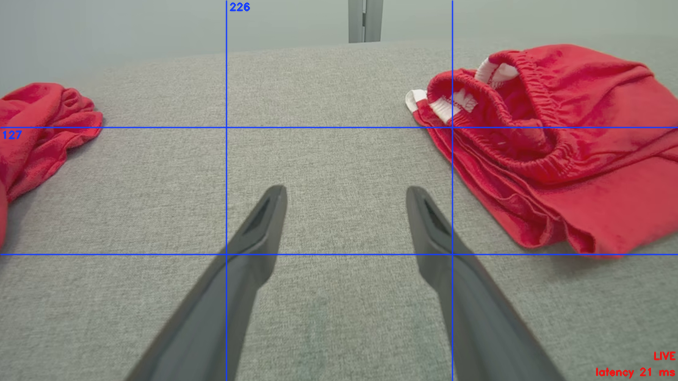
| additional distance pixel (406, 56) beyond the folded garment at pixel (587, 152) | 17.0 centimetres |
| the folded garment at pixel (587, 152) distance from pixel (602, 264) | 6.2 centimetres |
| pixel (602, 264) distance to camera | 15.8 centimetres |
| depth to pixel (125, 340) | 13.7 centimetres |
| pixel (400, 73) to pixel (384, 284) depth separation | 14.7 centimetres |
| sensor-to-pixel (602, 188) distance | 16.5 centimetres |
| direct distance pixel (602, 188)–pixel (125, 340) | 26.2 centimetres |
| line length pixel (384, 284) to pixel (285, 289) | 5.0 centimetres |
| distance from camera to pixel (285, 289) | 15.1 centimetres |
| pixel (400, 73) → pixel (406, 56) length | 5.0 centimetres |
